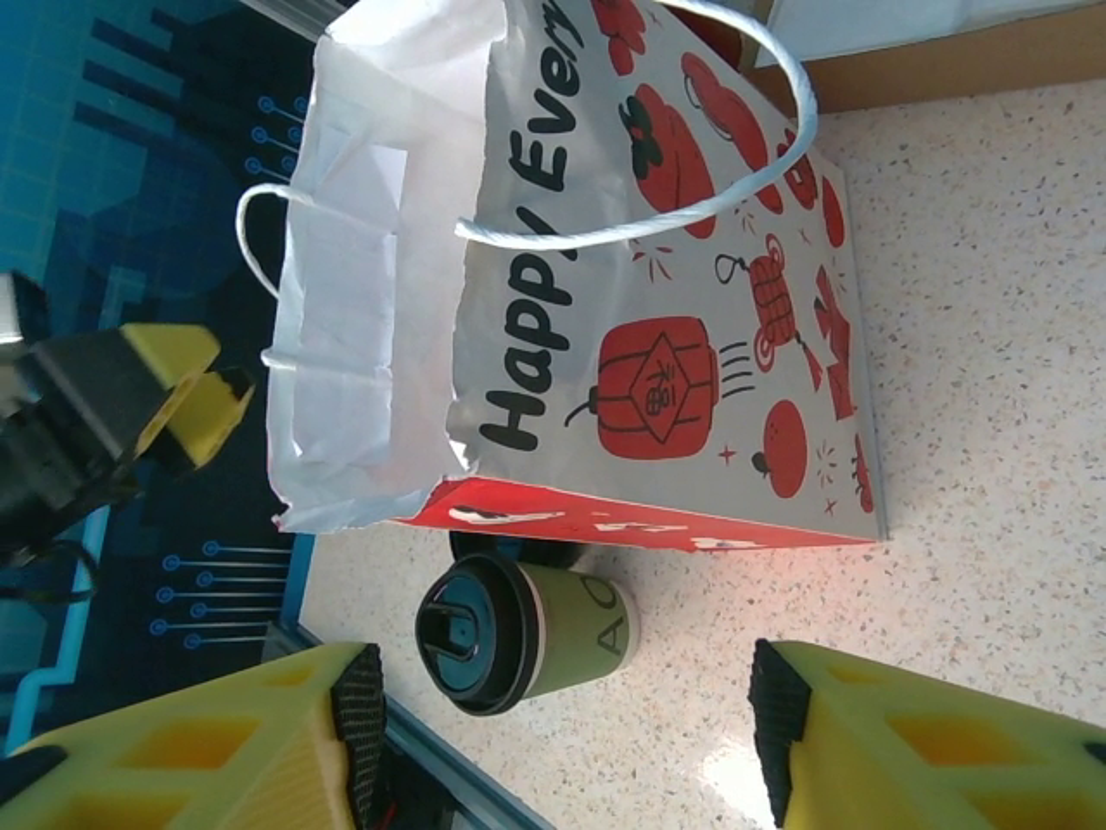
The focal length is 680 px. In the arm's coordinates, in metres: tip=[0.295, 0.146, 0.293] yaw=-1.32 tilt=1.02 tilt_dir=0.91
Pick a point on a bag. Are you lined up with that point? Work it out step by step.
Bag: at (628, 367)
Spot straight below the gripper: (1037, 630)
Error right in the picture ≈ -0.048 m
Error up in the picture ≈ 0.077 m
Picture right, in the arm's axes = (cos(yaw), sin(yaw)) = (cos(-1.32), sin(-1.32)) = (0.248, -0.969)
Picture up, in the arm's axes = (-sin(yaw), cos(yaw)) = (0.969, 0.248)
Move = error right · picture right + error up · picture up = -0.048 · (0.248, -0.969) + 0.077 · (0.969, 0.248) = (0.063, 0.066) m
New position = tip + move = (0.295, 0.146) + (0.063, 0.066) = (0.358, 0.212) m
Length of the move = √(0.063² + 0.066²) = 0.091 m
Lined up (within 0.02 m)? 0.091 ≥ 0.02, so no
